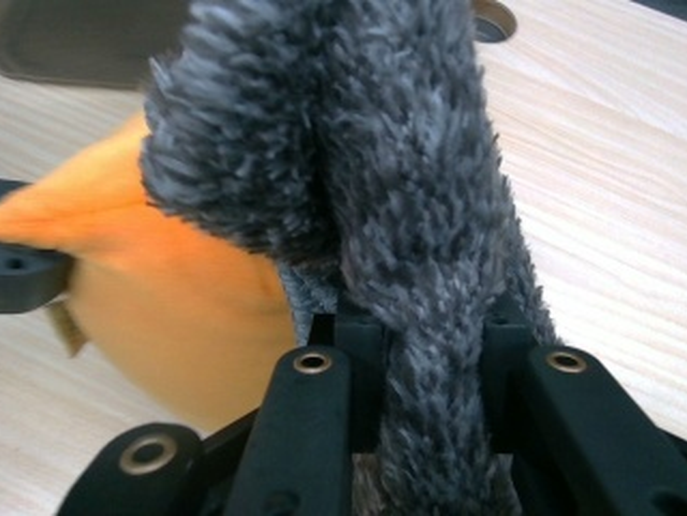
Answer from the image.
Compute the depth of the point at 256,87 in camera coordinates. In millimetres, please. It's roughly 66 millimetres from the lens.
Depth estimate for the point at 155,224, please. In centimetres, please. About 9.6 centimetres.
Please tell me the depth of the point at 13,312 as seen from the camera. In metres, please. Its depth is about 0.109 metres.
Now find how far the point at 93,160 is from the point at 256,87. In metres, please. Straight line: 0.046 metres.
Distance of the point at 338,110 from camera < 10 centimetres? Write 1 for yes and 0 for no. 1
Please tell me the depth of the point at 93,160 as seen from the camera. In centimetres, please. It's 9.4 centimetres away.
